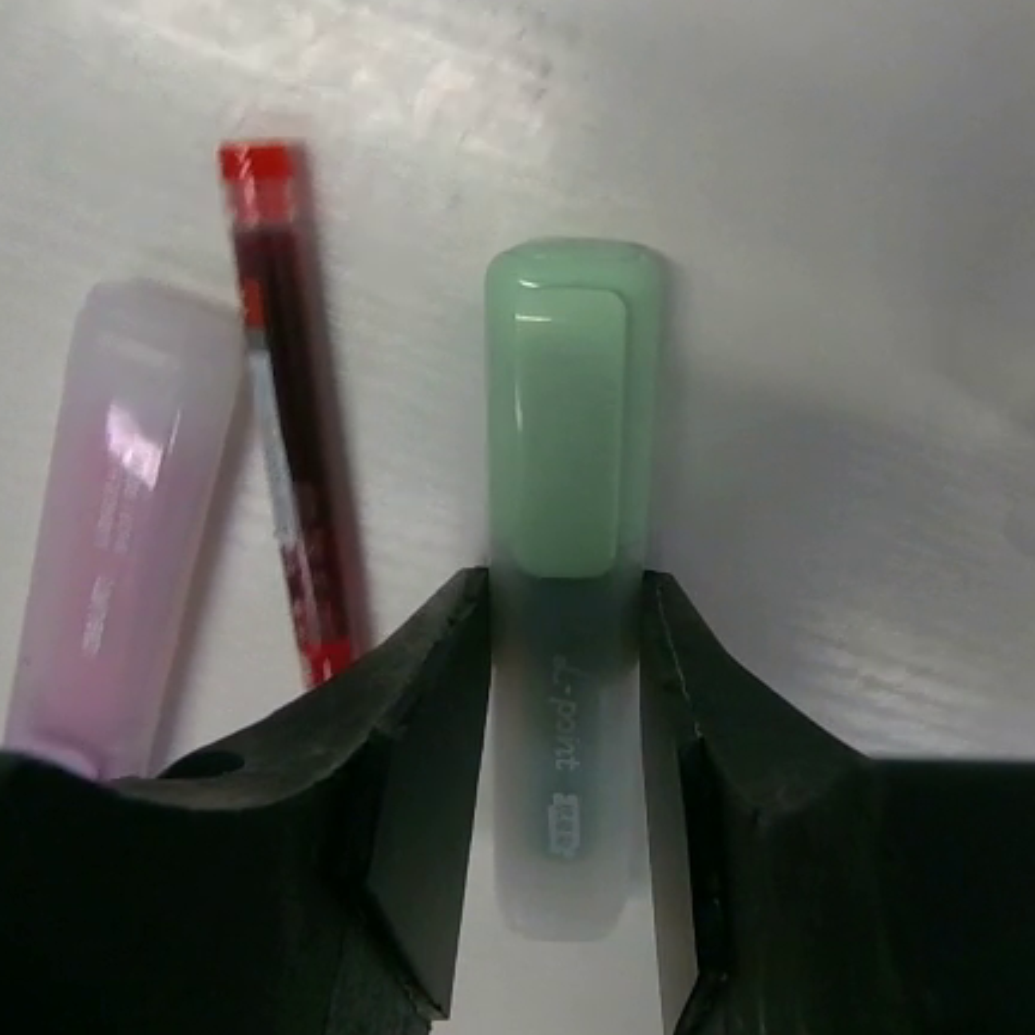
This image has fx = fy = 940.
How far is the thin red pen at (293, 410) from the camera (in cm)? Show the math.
Real size ≈ 1.2 cm
Edge pixels: (257, 416), (337, 404)
Apparent size = √((337 − 257)² + (416 − 404)²) = 81 px
Distance = focal length × real size ÷ apparent size = 940 × 1.2 ÷ 81 = 13.9 cm
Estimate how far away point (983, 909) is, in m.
0.03
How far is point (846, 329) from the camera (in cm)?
13.6
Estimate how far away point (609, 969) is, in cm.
17.9
